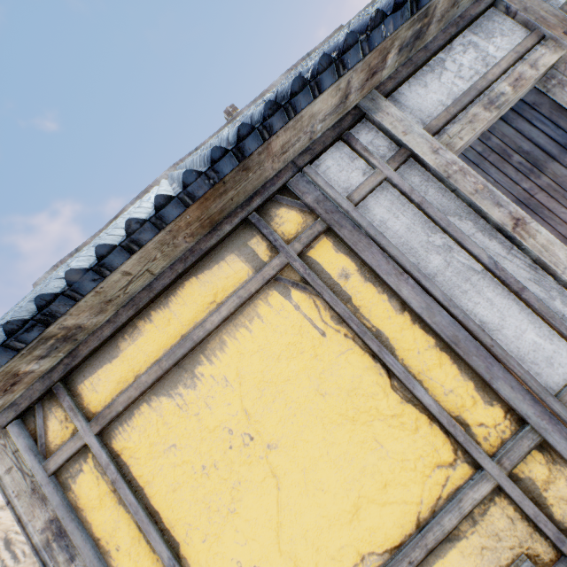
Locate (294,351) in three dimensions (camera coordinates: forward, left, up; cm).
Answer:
(187, -7, -45)

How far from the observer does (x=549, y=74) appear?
2227 millimetres

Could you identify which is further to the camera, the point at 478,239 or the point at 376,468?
the point at 478,239

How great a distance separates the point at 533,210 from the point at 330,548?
4656 millimetres

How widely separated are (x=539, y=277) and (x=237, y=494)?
2347 millimetres

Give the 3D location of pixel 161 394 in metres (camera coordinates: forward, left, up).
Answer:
(1.89, 0.81, -0.74)

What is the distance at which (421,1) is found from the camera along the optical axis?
5.23ft

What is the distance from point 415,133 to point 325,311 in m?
1.41

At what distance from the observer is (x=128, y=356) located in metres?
1.96

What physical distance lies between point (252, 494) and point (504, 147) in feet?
15.3

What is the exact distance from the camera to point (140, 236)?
1.47 metres

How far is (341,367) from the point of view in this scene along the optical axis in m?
1.83

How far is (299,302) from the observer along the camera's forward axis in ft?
6.31

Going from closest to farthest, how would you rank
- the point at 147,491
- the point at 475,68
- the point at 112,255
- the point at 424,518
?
the point at 112,255 < the point at 424,518 < the point at 147,491 < the point at 475,68

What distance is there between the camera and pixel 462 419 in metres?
1.71

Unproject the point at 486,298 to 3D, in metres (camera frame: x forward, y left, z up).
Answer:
(1.83, -1.31, -0.09)

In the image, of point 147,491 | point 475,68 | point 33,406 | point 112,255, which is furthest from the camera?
point 475,68

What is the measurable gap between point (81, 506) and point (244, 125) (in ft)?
8.24

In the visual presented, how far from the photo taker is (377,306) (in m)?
1.88

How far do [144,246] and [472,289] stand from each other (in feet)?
6.62

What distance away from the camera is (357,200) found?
1.99 metres

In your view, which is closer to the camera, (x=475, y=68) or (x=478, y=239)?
(x=478, y=239)

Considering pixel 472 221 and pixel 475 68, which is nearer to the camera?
pixel 472 221
